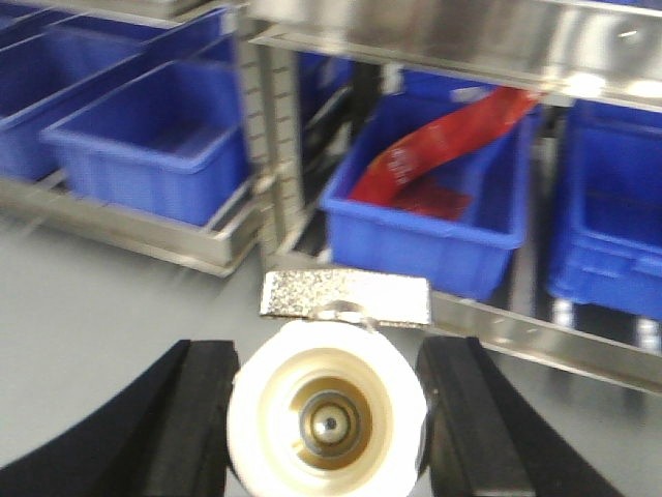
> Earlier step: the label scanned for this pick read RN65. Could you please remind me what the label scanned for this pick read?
RN65
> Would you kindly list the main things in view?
Blue bins, metal shelving, a red item, a round white object, black gripper fingers, grey floor
> dist the point at pixel [343, 298] to the grey floor at pixel [104, 300] (cm)? A rough figure will do. Write numbers in words.
One hundred twelve centimetres.
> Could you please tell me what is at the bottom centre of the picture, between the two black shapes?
It is a round white object with a gold-coloured ring and a small knob-like centre.
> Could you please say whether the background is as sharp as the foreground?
No, the background looks blurrier than the round object in the foreground.
